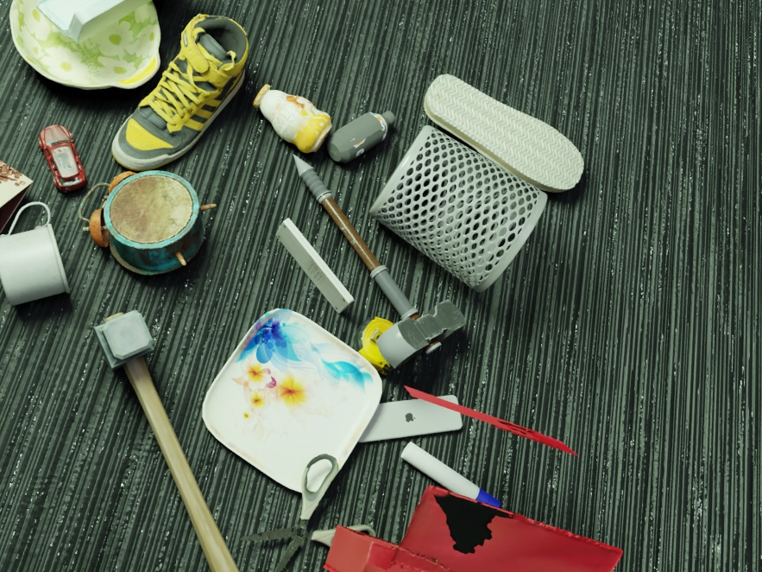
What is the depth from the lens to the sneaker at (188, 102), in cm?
102.8
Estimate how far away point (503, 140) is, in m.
1.146
